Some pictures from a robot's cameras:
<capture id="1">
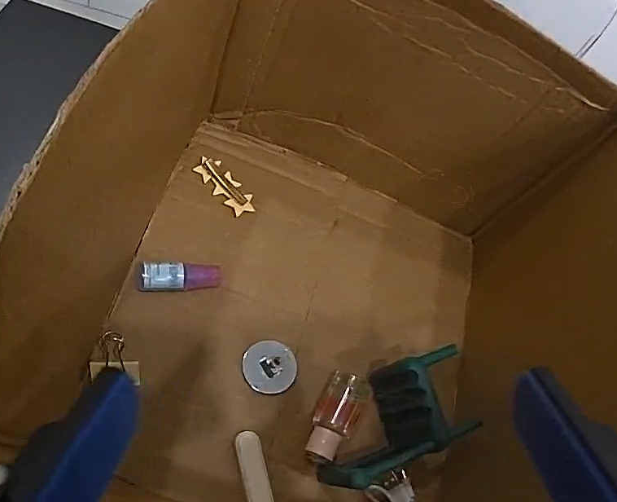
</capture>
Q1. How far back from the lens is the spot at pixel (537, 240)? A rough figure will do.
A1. 34 cm.

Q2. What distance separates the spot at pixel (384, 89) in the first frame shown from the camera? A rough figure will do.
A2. 34 cm.

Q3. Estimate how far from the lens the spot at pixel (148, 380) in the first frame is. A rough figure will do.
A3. 31 cm.

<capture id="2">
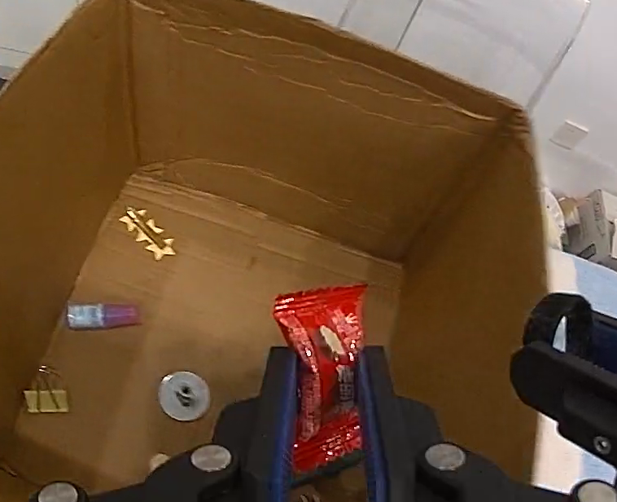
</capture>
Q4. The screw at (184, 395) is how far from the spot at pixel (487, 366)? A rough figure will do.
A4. 22 cm.

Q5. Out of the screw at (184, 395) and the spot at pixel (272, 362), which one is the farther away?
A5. The screw at (184, 395).

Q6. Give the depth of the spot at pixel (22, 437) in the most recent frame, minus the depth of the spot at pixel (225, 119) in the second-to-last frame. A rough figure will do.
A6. -9 cm.

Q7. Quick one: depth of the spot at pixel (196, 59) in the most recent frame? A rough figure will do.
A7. 32 cm.

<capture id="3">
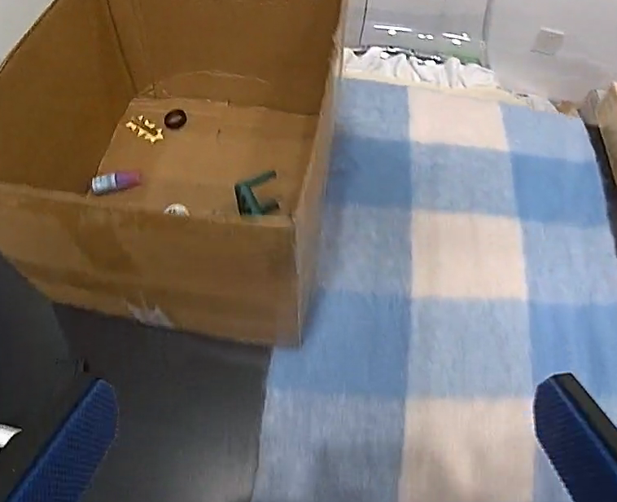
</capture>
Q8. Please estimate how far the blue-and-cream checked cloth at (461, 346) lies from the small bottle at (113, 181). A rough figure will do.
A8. 40 cm.

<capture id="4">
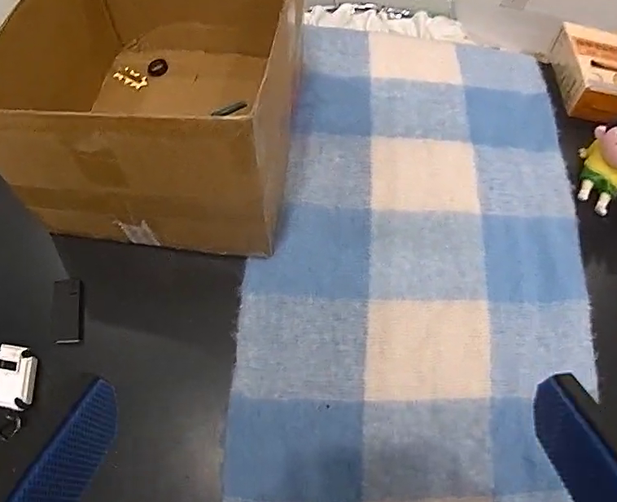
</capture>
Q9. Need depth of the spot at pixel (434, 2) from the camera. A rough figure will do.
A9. 111 cm.

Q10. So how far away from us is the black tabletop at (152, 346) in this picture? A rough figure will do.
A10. 48 cm.

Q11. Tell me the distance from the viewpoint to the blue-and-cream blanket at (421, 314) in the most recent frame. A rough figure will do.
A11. 50 cm.

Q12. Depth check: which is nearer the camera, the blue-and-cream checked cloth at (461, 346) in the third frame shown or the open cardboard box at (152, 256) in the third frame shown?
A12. The open cardboard box.

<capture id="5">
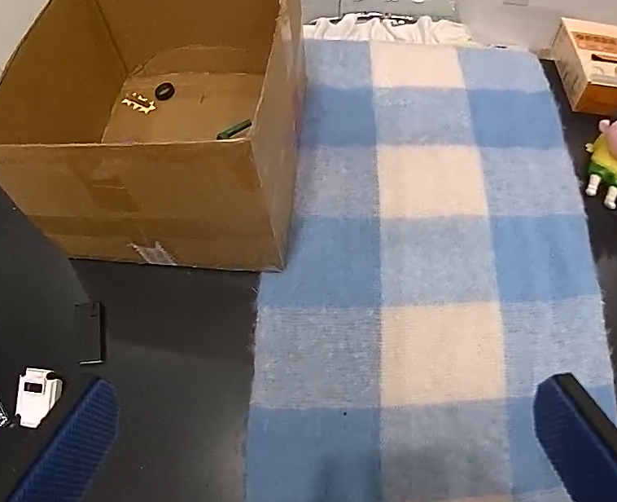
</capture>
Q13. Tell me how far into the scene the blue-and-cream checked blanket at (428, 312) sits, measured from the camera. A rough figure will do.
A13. 51 cm.

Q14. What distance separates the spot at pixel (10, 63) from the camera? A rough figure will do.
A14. 41 cm.

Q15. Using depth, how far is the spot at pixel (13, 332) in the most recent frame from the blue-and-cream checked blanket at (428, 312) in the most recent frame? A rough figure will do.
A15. 48 cm.

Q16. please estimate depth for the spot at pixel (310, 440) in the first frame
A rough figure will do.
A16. 31 cm.

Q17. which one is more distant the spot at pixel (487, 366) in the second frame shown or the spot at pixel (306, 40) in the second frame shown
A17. The spot at pixel (306, 40) in the second frame shown.

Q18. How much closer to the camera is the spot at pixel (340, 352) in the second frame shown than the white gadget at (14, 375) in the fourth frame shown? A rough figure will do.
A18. 31 cm.

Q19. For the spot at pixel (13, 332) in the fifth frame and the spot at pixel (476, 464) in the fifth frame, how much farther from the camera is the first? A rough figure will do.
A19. 8 cm.

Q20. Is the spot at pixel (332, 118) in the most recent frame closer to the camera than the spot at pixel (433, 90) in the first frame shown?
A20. Nope.

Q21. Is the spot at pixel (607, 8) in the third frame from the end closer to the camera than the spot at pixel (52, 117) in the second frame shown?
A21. Nope.

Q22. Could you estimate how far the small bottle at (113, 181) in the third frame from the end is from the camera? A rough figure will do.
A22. 51 cm.

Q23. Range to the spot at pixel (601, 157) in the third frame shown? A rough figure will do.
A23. 60 cm.

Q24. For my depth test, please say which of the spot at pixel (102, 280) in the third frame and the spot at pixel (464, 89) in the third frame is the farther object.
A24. The spot at pixel (464, 89) in the third frame.

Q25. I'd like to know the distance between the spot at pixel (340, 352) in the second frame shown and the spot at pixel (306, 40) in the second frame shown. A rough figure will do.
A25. 22 cm.

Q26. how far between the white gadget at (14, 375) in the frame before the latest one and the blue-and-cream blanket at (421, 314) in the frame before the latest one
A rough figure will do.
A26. 42 cm.

